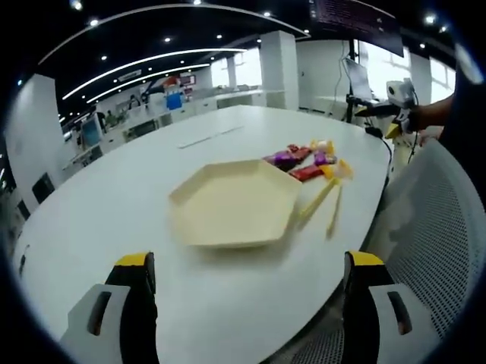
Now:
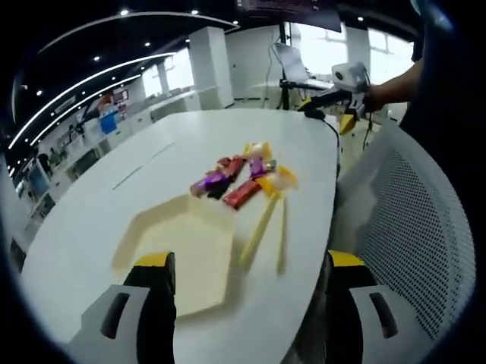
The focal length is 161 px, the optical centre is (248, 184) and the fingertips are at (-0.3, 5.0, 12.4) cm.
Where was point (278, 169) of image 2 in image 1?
[338, 162]
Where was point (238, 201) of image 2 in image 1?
[303, 177]
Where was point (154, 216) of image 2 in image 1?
[223, 170]
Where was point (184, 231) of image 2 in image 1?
[250, 187]
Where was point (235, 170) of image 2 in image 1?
[302, 156]
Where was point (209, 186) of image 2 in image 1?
[279, 162]
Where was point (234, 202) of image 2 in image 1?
[299, 176]
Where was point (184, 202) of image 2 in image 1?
[255, 165]
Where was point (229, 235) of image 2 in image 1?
[293, 196]
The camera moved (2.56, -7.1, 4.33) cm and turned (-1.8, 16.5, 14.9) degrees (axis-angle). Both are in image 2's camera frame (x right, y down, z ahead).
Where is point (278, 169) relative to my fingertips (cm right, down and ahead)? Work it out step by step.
Same point in image 1: (338, 162)
Lens distortion: too large to triangulate
Estimated depth ≈ 32.6 cm
Right of the camera ≈ 6.1 cm
Down from the camera ≈ -3.2 cm
Offset = (right, down, depth) - fingertips = (6.1, -3.2, 32.6) - (-0.3, 5.0, 12.4) = (6.4, -8.2, 20.2) cm
Between the fingers? no
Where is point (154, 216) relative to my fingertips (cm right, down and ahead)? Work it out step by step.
Same point in image 1: (223, 170)
Lens distortion: too large to triangulate
Estimated depth ≈ 26.2 cm
Right of the camera ≈ -17.7 cm
Down from the camera ≈ 5.9 cm
Offset = (right, down, depth) - fingertips = (-17.7, 5.9, 26.2) - (-0.3, 5.0, 12.4) = (-17.4, 0.9, 13.8) cm
Between the fingers? no
